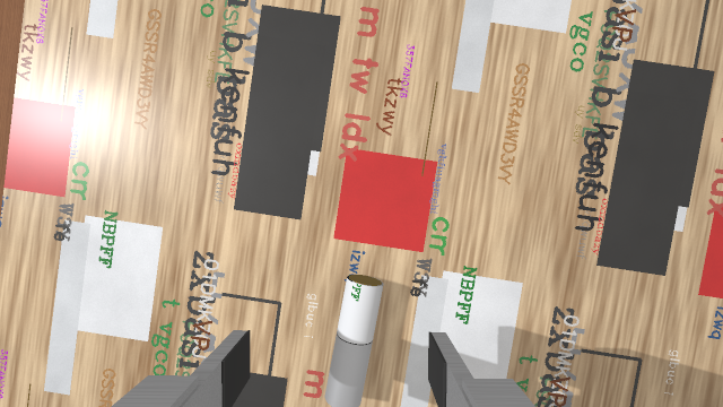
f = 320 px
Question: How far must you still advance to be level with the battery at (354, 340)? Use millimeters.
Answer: 22 millimeters.

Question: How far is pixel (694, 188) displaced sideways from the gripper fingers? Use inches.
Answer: 8.0 inches right.

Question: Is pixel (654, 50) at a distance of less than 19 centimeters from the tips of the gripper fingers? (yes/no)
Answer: No.

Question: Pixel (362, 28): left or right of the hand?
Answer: Right.

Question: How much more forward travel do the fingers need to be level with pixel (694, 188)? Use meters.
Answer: 0.039 meters.

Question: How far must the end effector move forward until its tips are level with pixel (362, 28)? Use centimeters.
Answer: 4.1 centimeters.

